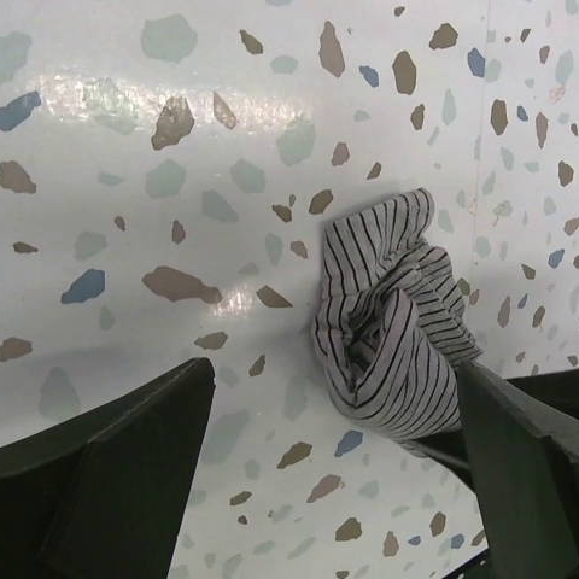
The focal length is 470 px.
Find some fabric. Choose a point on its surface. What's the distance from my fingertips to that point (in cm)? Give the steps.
Where the fingertips would meet: at (333, 371), depth ≈ 14.8 cm
Fabric: at (391, 334), depth ≈ 19.9 cm
Ahead = object depth - fingertip depth = 19.9 - 14.8 = 5.1 cm
Right of the fingertips ≈ 2.1 cm
Down from the fingertips ≈ -0.7 cm
Distance = √(ahead² + right² + down²) = √(5.1² + 2.1² + (-0.7)²) = 5.6 cm
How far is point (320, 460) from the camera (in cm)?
24.1
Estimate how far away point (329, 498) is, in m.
0.251
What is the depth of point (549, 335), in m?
0.341
